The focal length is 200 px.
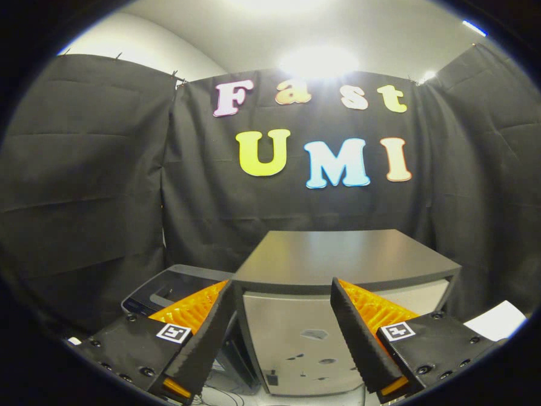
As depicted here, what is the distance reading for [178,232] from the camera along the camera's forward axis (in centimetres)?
55.2

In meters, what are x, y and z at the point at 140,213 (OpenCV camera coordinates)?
(-0.417, 0.040, 0.523)

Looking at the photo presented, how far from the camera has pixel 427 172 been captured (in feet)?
1.605

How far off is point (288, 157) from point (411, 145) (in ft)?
1.397

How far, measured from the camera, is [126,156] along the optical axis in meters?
0.494

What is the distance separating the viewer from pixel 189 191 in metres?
0.553

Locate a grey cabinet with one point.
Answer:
(343, 261)

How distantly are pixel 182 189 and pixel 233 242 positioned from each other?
24.3cm

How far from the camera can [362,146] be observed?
53.4 cm

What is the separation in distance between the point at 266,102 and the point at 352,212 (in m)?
0.492

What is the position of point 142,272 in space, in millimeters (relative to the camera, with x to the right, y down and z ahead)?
(-443, 272, 517)

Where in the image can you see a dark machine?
(162, 292)

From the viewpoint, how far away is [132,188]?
20.12 inches

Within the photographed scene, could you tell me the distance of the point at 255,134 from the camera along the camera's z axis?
1.852 feet

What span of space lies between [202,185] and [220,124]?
0.224 metres

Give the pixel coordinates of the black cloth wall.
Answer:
(86, 180)

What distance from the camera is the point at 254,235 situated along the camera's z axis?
57.6 centimetres
